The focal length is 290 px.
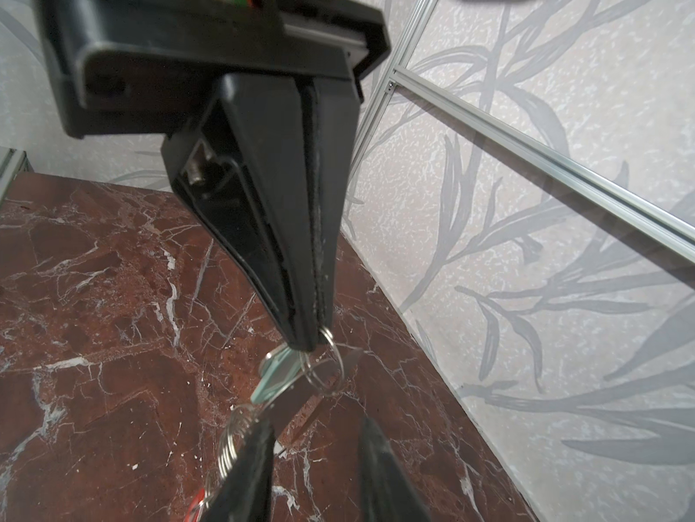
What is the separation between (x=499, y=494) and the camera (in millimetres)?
480

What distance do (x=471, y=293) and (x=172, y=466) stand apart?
1.835 ft

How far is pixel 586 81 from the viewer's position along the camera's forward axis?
497 millimetres

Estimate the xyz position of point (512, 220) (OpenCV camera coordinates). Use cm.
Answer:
(29.1, -6.8, 56.8)

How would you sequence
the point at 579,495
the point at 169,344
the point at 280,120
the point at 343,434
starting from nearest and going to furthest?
the point at 280,120
the point at 169,344
the point at 343,434
the point at 579,495

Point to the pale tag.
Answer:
(273, 375)

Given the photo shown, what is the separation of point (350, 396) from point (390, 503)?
1.436ft

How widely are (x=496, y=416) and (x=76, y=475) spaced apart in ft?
2.048

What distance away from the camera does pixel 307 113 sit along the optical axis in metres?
0.084

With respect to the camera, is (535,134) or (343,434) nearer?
(343,434)

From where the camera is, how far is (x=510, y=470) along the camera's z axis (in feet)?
1.791

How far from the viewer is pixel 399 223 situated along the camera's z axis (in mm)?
760

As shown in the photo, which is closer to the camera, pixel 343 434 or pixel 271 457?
pixel 271 457

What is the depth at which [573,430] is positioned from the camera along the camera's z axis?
0.494 m

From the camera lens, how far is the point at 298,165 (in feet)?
0.266

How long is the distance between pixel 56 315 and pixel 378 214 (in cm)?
68.3

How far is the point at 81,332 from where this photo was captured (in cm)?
33.6

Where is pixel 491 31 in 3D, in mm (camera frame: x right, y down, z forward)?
(268, -411, 602)
